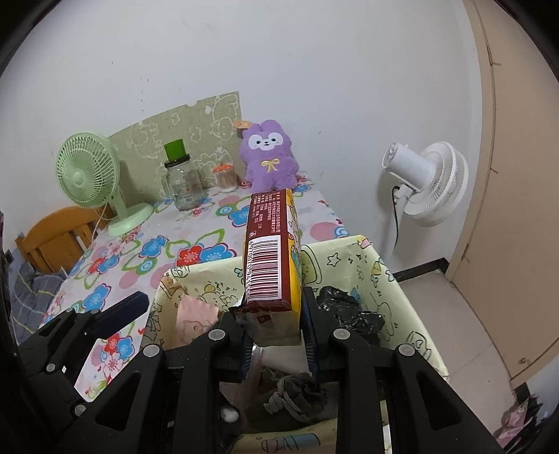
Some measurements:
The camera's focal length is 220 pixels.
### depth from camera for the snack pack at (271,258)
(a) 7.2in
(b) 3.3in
b

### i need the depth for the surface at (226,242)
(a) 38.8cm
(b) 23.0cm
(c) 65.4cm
a

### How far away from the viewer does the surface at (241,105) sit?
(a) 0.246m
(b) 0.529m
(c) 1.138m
b

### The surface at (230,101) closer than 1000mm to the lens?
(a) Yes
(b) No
a

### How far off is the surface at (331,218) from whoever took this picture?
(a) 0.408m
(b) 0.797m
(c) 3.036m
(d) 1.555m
a

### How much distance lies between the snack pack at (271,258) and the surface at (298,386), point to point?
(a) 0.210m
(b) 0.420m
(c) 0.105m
c

